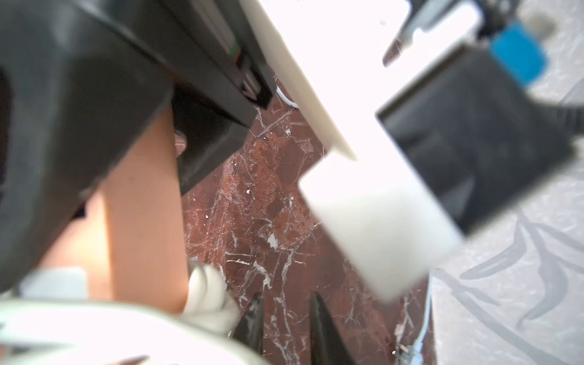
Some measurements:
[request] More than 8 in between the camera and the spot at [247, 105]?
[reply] No.
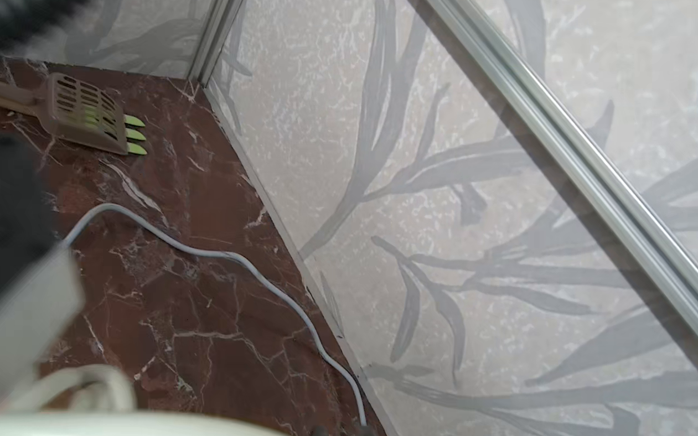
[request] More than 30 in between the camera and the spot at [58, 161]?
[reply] No.
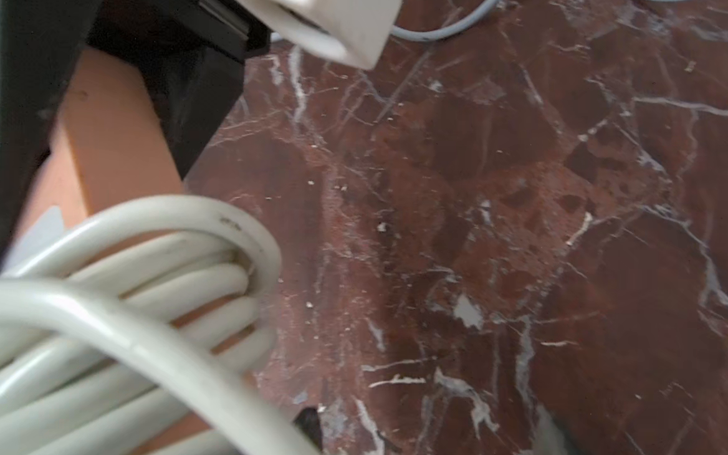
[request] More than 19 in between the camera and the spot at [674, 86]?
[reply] No.
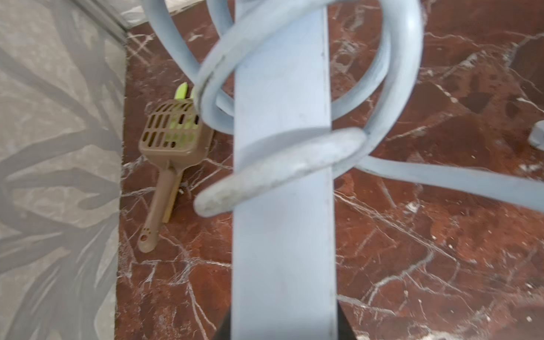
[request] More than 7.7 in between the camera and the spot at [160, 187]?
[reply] Yes.
